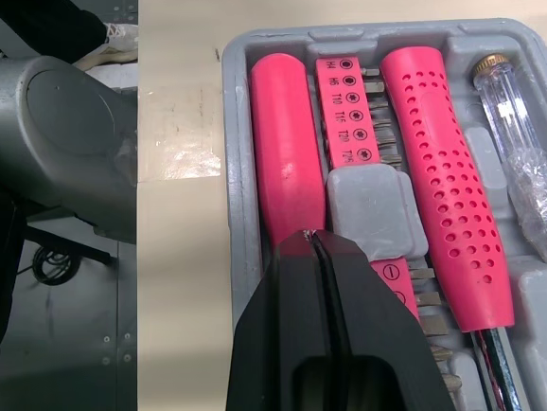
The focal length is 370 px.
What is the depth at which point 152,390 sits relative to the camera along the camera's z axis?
0.113 m

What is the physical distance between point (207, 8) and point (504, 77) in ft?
0.433

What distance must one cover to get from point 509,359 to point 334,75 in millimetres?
111

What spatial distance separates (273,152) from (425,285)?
66mm

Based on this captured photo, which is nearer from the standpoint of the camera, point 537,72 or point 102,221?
point 537,72

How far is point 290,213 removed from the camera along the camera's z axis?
0.116 m

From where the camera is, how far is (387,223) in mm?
116

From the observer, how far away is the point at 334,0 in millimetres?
176

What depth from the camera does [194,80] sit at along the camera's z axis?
6.26 inches

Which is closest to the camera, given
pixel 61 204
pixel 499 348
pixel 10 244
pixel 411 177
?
pixel 499 348

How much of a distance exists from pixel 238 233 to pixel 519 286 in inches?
3.43

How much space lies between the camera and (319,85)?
5.56 inches

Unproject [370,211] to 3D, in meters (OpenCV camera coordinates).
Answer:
(0.031, 0.002, 0.117)

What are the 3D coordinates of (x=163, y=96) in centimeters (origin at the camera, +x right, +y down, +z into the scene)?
(-4.6, -4.6, 15.6)

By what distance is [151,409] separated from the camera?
0.111m

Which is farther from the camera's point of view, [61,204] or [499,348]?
[61,204]

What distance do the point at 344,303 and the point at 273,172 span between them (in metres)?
0.064

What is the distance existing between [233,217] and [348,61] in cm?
7.7

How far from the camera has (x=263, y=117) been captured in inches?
5.12

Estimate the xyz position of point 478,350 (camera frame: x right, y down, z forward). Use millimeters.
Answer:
(62, 44, 110)

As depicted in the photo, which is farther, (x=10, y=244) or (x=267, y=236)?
(x=10, y=244)

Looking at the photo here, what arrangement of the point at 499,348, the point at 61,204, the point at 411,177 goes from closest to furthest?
1. the point at 499,348
2. the point at 411,177
3. the point at 61,204

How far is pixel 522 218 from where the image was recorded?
12.5 centimetres
